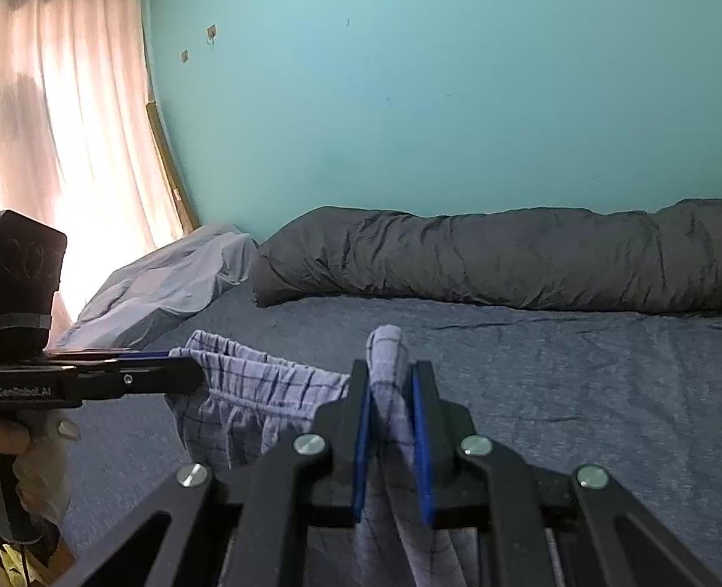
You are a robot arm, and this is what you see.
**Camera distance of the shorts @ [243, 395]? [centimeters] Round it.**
It's roughly 18 centimeters from the lens.

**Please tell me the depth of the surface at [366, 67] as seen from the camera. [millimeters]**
I'd say 1159 millimeters.

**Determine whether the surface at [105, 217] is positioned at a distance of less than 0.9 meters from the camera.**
No

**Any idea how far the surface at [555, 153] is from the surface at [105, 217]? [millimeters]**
Just about 2001 millimeters.

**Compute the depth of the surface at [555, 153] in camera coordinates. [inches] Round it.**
It's roughly 39 inches from the lens.

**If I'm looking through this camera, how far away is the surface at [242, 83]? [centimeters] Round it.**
I'd estimate 146 centimeters.

